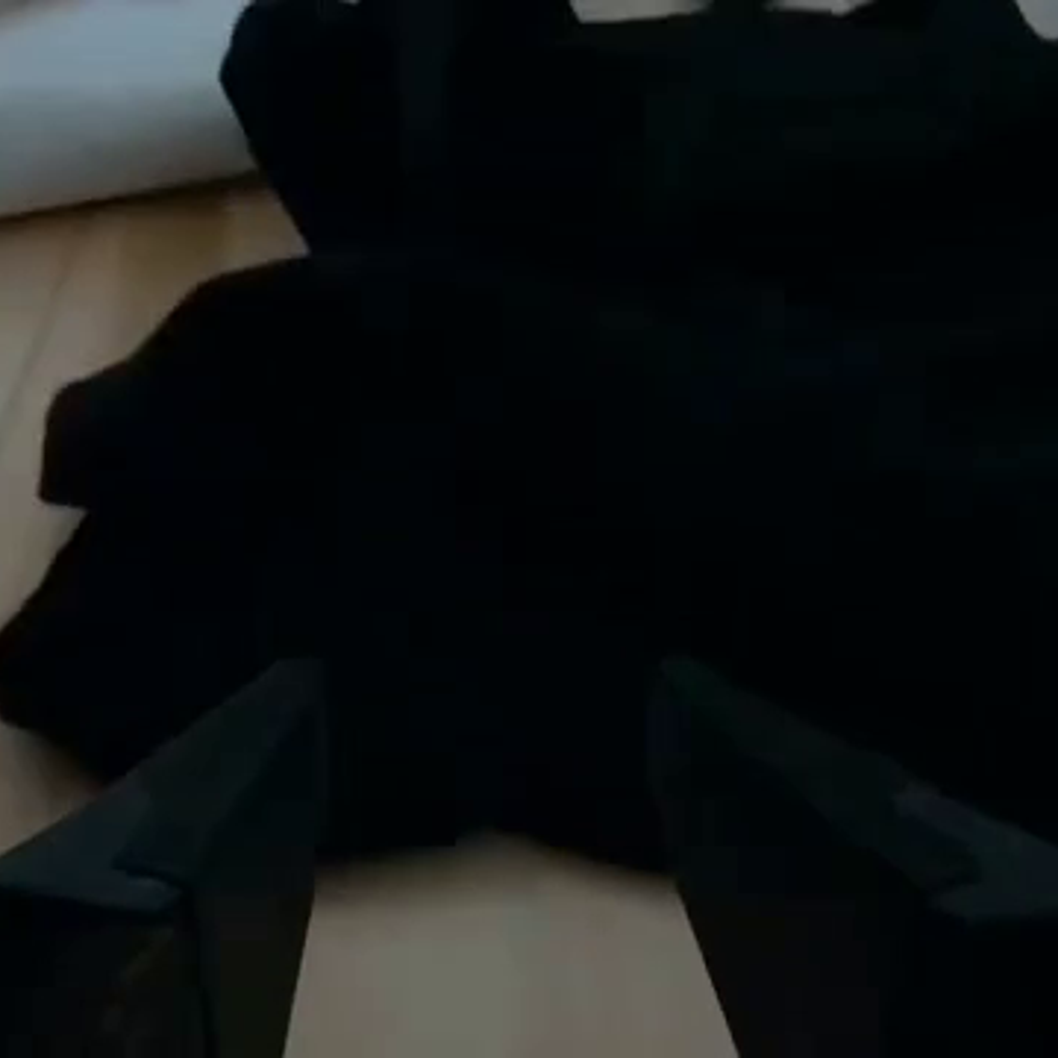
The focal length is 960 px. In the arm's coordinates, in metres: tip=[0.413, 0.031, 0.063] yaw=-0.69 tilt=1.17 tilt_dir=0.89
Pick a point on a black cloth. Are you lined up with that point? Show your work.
Black cloth: pixel (927, 204)
Spot straight below the gripper: (494, 929)
Offset right in the picture ≈ 0.130 m
Offset up in the picture ≈ 0.184 m
Picture right, in the arm's axes = (cos(yaw), sin(yaw)) = (cos(-0.69), sin(-0.69)) = (0.771, -0.637)
Picture up, in the arm's axes = (-sin(yaw), cos(yaw)) = (0.637, 0.771)
Move = offset right × picture right + offset up × picture up = 0.130 × (0.771, -0.637) + 0.184 × (0.637, 0.771) = (0.217, 0.059) m
New position = tip + move = (0.413, 0.031) + (0.217, 0.059) = (0.630, 0.090) m
Length of the move = √(0.217² + 0.059²) = 0.225 m
Lined up (within 0.02 m)? 0.225 ≥ 0.02, so no
